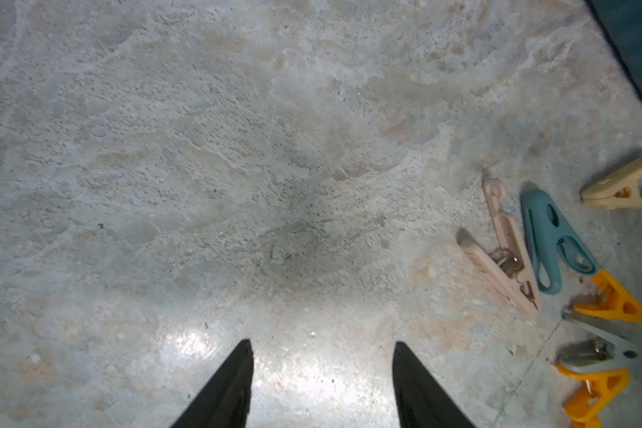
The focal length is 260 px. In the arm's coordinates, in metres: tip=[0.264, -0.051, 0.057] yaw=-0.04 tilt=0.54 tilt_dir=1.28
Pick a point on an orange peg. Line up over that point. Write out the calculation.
Orange peg: pixel (618, 306)
Where the gripper would land: (309, 302)
Error right in the picture ≈ 0.196 m
Error up in the picture ≈ -0.009 m
Picture right, in the arm's axes = (cos(yaw), sin(yaw)) = (cos(-0.04), sin(-0.04)) = (0.999, -0.040)
Picture up, in the arm's axes = (-sin(yaw), cos(yaw)) = (0.040, 0.999)
Move = error right × picture right + error up × picture up = 0.196 × (0.999, -0.040) + (-0.009) × (0.040, 0.999) = (0.195, -0.017) m
Target = tip + move = (0.264, -0.051) + (0.195, -0.017) = (0.459, -0.068) m
Length of the move = √(0.195² + (-0.017)²) = 0.196 m
Lined up before the move (within 0.02 m)? 0.196 ≥ 0.02, so no
